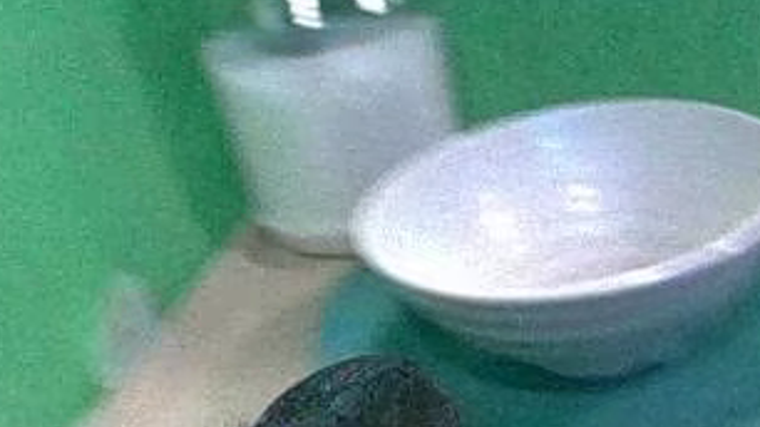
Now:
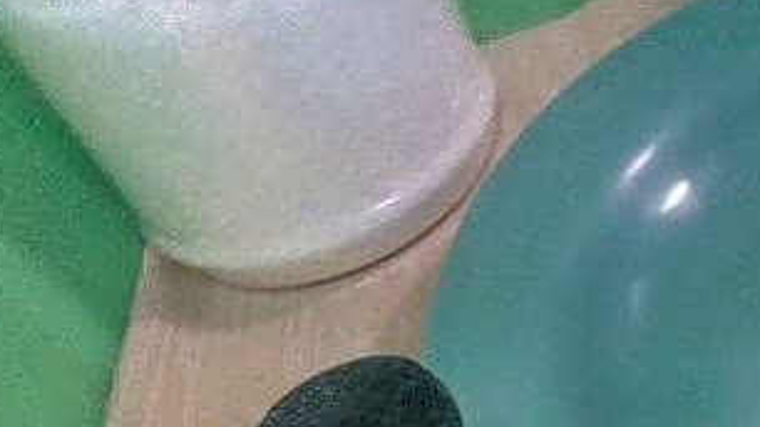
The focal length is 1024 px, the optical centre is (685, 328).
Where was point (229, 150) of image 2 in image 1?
[305, 168]
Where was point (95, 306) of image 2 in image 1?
[207, 229]
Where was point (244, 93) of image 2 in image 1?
[322, 140]
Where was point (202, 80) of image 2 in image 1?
[303, 128]
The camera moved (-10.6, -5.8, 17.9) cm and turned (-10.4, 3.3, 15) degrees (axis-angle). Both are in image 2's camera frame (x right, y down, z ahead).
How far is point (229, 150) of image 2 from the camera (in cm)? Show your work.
In image 1: (305, 168)
Lens distortion: small
Without the rotation = (305, 168) rotated by (10.4, -3.3, -15) degrees = (165, 86)
Parallax in x = 165 − 229 = -64 px
Pixels from centre = 165 − 685 = -520 px
Depth = (focal length × move right − pixels from centre × move ahead) ÷ parallax = (1024 × (-10.6) − (-520) × 17.9) ÷ (-64) = (-10854.4 − (-9308)) ÷ (-64) = -1546.4 ÷ (-64) = 24.2 cm
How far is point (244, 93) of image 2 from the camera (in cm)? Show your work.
In image 1: (322, 140)
Lens distortion: small
Without the rotation = (322, 140) rotated by (10.4, -3.3, -15) degrees = (173, 52)
Parallax in x = 173 − 244 = -71 px
Pixels from centre = 173 − 685 = -512 px
Depth = (focal length × move right − pixels from centre × move ahead) ÷ parallax = (1024 × (-10.6) − (-512) × 17.9) ÷ (-71) = (-10854.4 − (-9164.8)) ÷ (-71) = -1689.6 ÷ (-71) = 23.8 cm
